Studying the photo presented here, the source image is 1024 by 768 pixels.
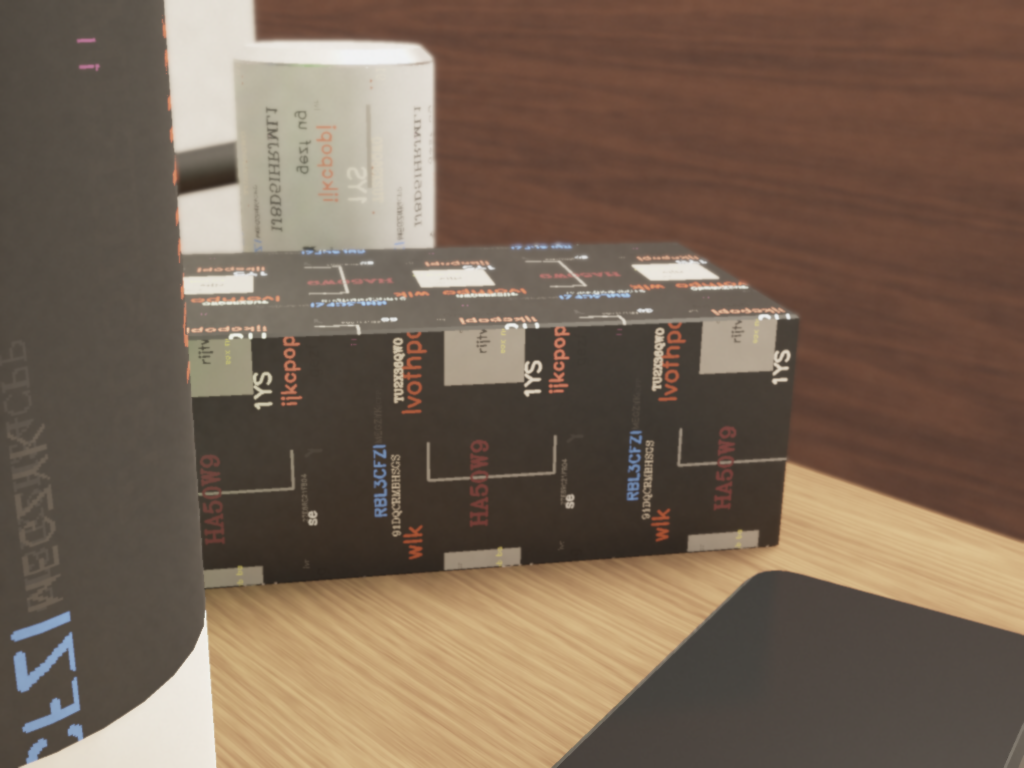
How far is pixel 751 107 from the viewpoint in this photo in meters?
0.73

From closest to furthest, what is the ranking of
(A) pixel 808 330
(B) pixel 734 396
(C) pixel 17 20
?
(C) pixel 17 20 → (B) pixel 734 396 → (A) pixel 808 330

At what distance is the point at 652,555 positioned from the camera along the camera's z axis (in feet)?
1.04

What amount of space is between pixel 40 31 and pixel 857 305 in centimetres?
61.3

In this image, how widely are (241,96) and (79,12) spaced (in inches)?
9.79

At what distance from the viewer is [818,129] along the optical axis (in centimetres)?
69.8

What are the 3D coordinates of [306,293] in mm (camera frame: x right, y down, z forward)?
(-54, -24, 317)

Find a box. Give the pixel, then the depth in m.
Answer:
(481, 408), 0.296 m

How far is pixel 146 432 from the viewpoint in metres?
0.17

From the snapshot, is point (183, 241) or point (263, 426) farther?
point (183, 241)

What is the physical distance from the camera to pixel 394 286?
32.6cm

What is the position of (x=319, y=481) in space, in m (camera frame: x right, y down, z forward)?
(-0.046, 0.024, 0.293)

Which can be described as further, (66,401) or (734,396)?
(734,396)

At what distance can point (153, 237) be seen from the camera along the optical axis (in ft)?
0.55

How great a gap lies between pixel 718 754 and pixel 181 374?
118 mm

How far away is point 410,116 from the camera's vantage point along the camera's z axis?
39.1 centimetres

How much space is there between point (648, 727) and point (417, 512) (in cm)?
9.2

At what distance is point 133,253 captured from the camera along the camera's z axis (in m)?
0.16
